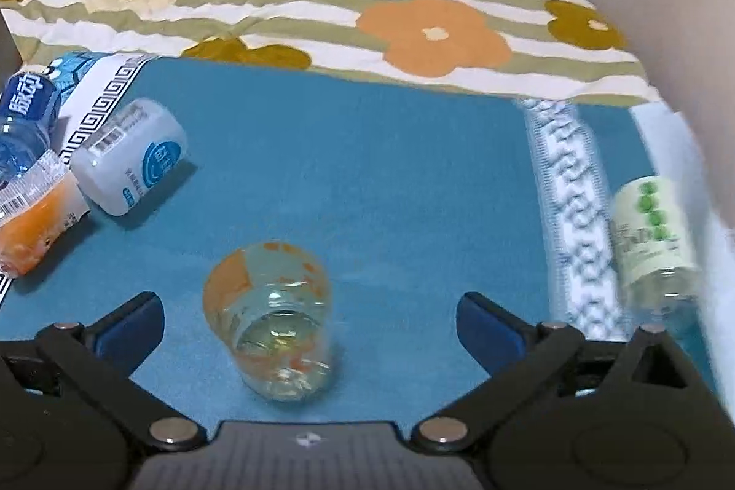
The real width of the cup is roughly 5.6 centimeters.
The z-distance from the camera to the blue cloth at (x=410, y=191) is 34.7 centimeters.
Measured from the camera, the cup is 21.4 centimeters away.
